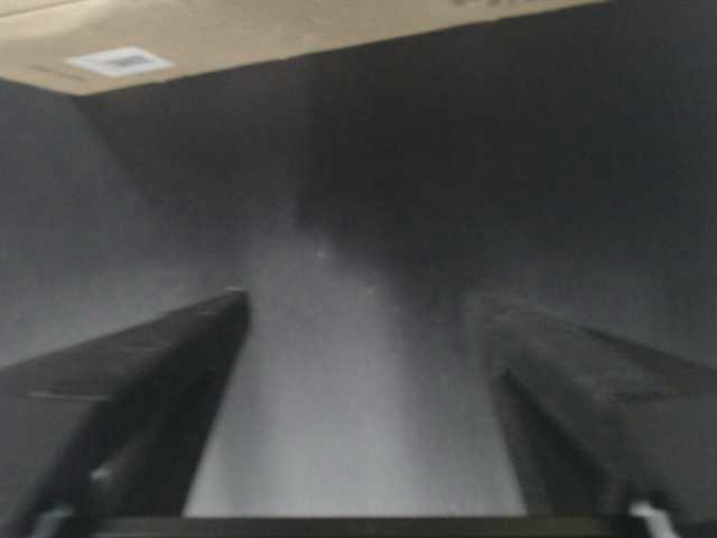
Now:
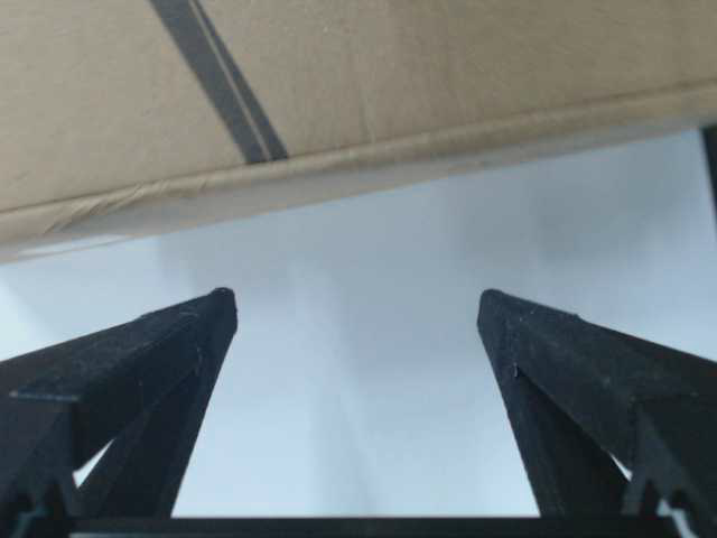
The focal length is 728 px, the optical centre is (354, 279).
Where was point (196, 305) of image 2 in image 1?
on the gripper
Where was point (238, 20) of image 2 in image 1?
out of view
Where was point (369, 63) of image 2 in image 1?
out of view
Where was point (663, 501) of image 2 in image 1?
on the gripper
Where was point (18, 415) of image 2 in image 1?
on the gripper
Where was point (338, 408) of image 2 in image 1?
out of view
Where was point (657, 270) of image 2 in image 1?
out of view
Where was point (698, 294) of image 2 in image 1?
out of view
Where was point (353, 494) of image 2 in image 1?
out of view
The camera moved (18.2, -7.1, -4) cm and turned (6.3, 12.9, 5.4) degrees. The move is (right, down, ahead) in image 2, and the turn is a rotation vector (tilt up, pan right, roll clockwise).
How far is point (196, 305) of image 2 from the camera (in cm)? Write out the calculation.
Match in image 1: it moves with the camera, so can't triangulate
Depth ≈ 13.8 cm
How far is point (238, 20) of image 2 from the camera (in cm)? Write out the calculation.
Match in image 1: out of view, so can't triangulate
Depth ≈ 14.8 cm
